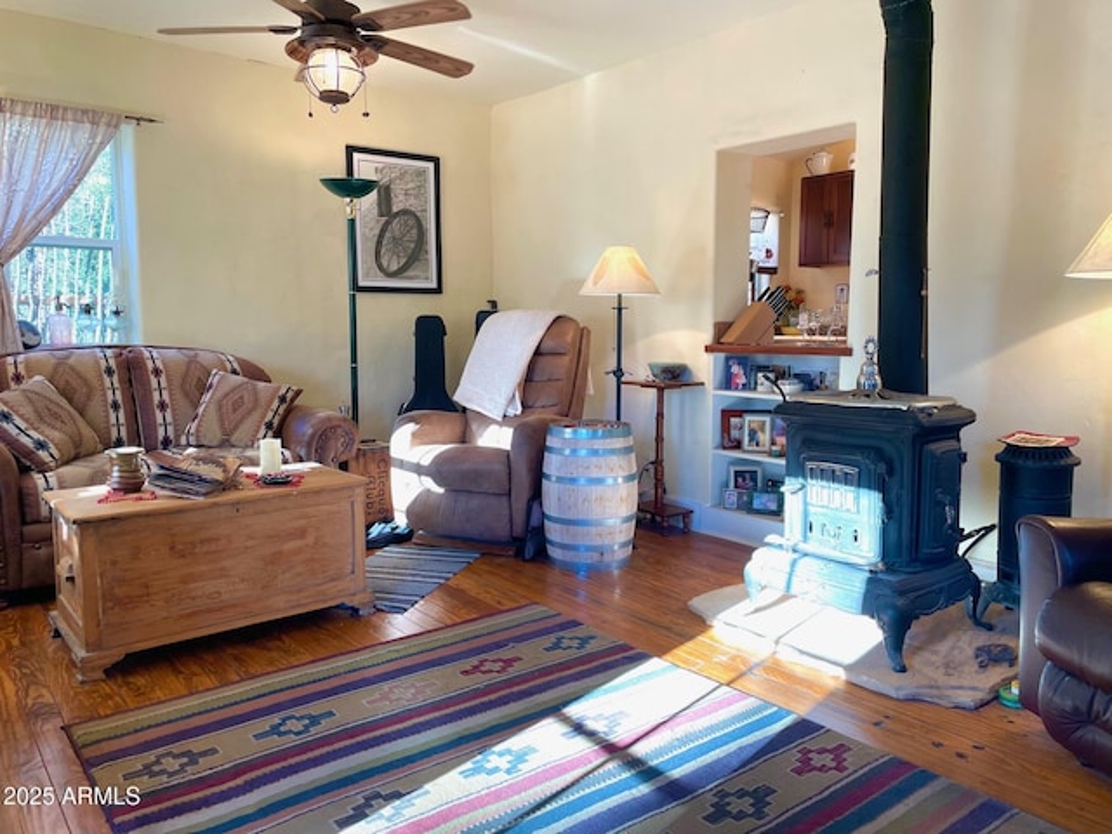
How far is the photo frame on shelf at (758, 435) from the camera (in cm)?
396.1
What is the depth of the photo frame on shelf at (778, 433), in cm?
388.1
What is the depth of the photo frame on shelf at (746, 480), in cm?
405.9
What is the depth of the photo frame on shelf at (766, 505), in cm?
393.6
